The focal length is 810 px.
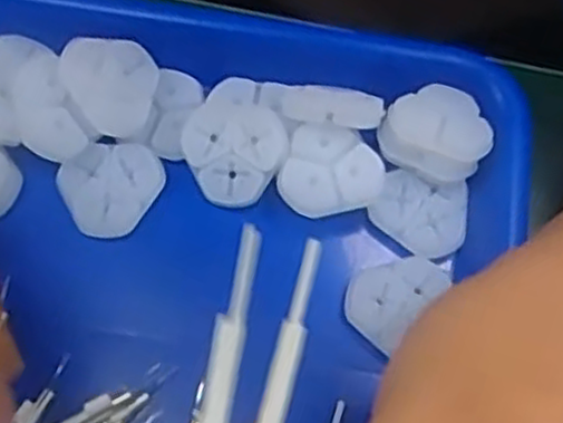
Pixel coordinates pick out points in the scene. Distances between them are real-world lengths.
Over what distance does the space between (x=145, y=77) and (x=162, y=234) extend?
59mm

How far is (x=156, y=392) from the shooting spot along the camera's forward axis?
0.27m

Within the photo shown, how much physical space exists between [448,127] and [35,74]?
0.15 meters

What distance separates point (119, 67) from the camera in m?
0.30

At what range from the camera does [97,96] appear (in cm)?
29.1

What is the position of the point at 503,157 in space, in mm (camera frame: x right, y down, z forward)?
(80, -19, 288)

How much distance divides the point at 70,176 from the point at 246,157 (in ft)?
0.21

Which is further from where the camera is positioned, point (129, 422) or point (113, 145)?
point (113, 145)

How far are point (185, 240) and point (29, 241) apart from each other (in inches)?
2.21

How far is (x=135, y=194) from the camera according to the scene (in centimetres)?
29.3

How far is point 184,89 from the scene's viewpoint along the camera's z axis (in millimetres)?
312

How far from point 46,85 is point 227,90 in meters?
0.07

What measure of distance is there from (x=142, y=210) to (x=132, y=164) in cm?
1.8

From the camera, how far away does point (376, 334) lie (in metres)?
0.28

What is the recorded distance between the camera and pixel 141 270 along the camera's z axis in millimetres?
299

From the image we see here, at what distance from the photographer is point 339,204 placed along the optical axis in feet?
0.93

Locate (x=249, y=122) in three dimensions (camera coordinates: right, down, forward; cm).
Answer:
(-1.2, -3.2, 28.9)

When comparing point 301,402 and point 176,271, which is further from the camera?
point 176,271

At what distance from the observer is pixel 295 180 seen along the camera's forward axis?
0.940ft

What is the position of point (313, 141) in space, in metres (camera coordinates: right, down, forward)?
(0.012, -0.026, 0.293)

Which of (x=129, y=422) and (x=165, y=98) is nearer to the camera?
(x=129, y=422)
